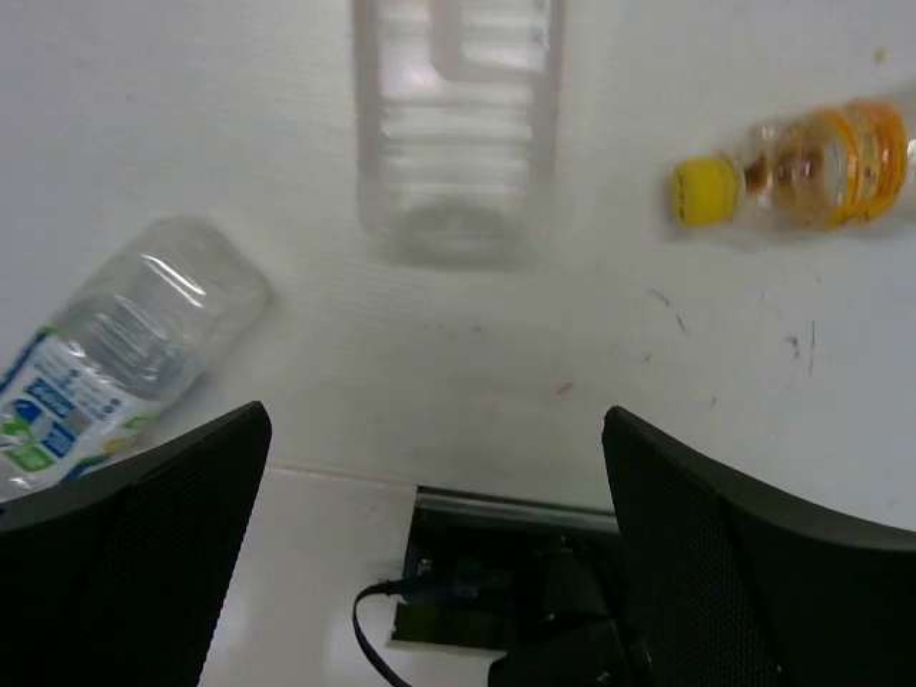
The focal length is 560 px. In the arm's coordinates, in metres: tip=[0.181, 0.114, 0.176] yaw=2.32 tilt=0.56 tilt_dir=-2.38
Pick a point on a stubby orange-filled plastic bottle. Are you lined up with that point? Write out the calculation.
Stubby orange-filled plastic bottle: pixel (827, 168)
Spot straight below the gripper: (448, 284)
Offset right in the picture ≈ 0.170 m
Offset up in the picture ≈ 0.064 m
Picture right, in the arm's axes = (cos(yaw), sin(yaw)) = (cos(2.32), sin(2.32)) = (-0.681, 0.732)
Picture up, in the arm's axes = (-sin(yaw), cos(yaw)) = (-0.732, -0.681)
Move = offset right * picture right + offset up * picture up = 0.170 * (-0.681, 0.732) + 0.064 * (-0.732, -0.681) = (-0.163, 0.081) m
Goal = tip + move = (0.181, 0.114) + (-0.163, 0.081) = (0.018, 0.195) m
Length of the move = sqrt((-0.163)^2 + 0.081^2) = 0.182 m
Lined up (within 0.02 m)? 0.182 >= 0.02, so no
